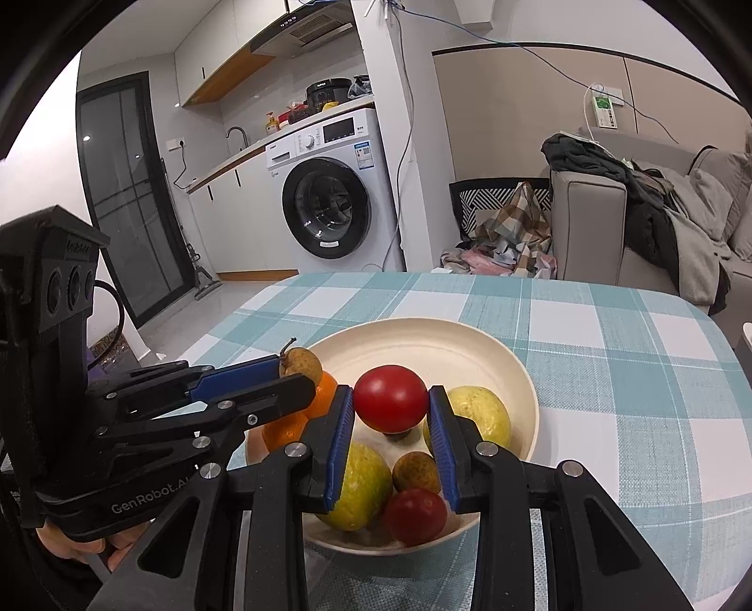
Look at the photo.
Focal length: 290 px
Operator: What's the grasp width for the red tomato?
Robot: 3.3 cm
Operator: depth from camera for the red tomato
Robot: 11.5 cm
